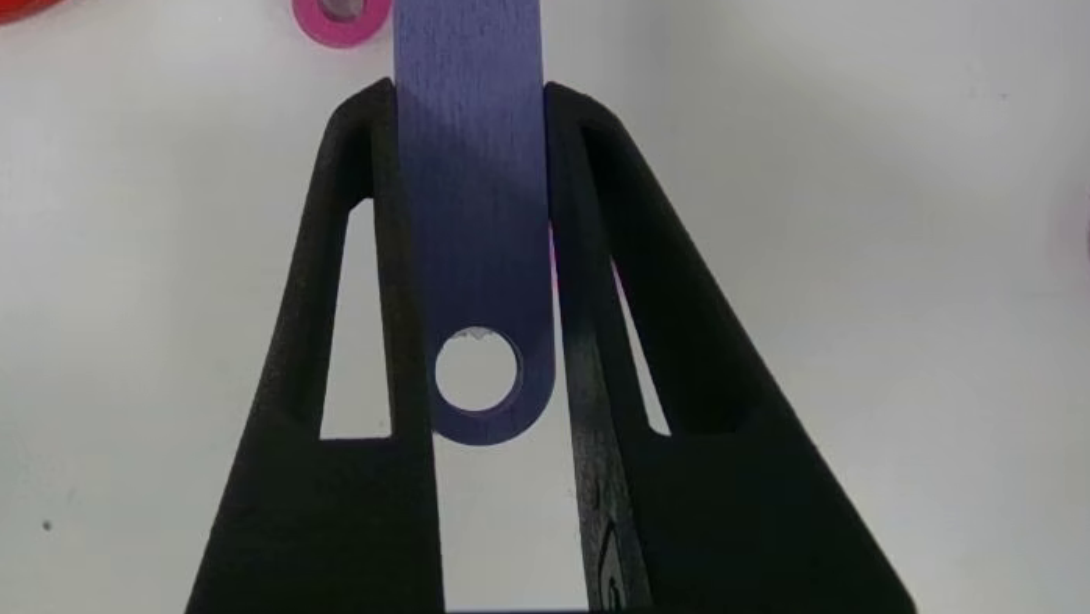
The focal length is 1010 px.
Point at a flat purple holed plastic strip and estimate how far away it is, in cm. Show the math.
Location: (466, 75)
Edge pixels: (396, 91), (544, 83)
Size in the image = √((544 − 396)² + (91 − 83)²) = 148 px
Real size ≈ 1.7 cm
Depth = focal length × real size / size in the image = 1010 × 1.7 / 148 = 11.6 cm
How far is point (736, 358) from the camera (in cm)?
8.4
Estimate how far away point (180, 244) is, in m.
0.184
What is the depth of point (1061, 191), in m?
0.194
